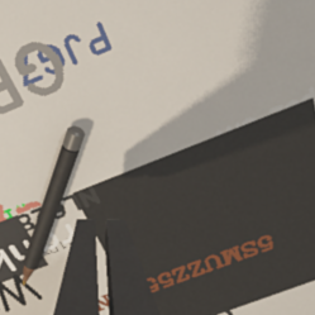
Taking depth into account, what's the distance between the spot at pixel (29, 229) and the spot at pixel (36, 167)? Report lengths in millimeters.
34mm
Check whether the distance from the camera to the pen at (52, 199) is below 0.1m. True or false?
False
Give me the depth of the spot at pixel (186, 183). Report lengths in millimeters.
199mm
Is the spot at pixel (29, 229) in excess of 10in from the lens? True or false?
False
